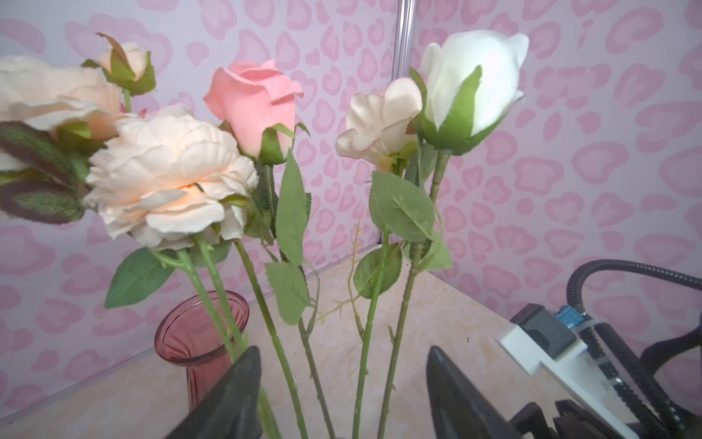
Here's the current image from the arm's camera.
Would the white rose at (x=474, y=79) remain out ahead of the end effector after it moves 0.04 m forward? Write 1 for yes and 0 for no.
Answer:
1
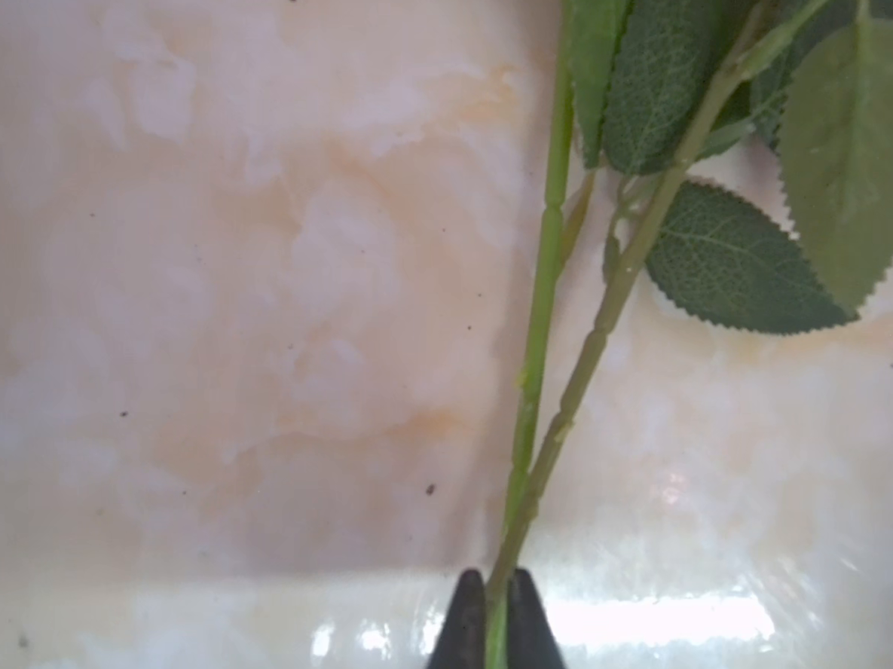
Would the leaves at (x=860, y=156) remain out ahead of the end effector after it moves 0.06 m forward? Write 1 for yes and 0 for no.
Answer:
0
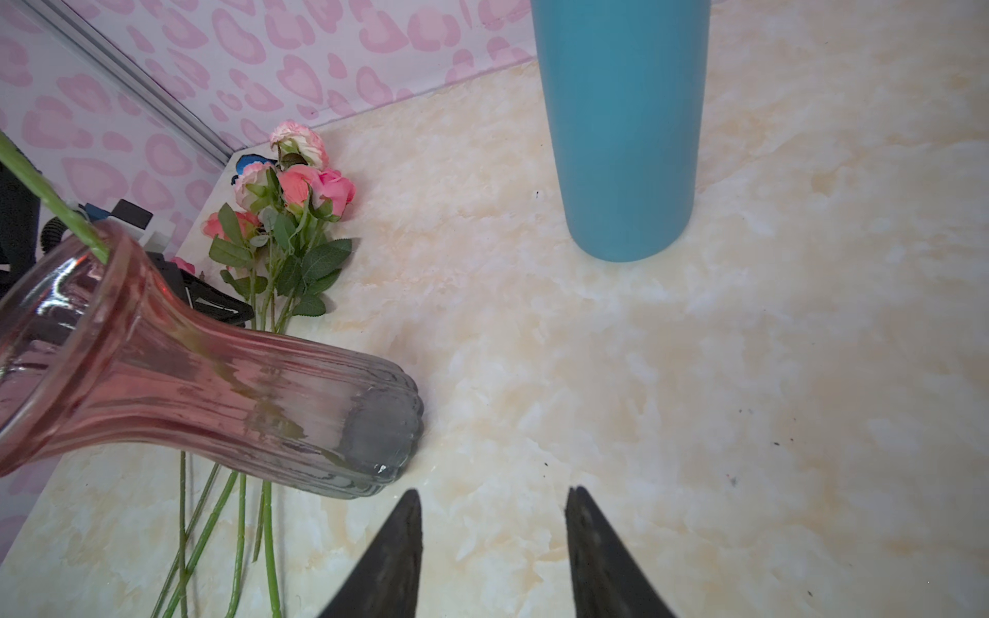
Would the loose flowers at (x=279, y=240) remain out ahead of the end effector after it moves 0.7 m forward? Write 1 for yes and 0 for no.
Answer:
0
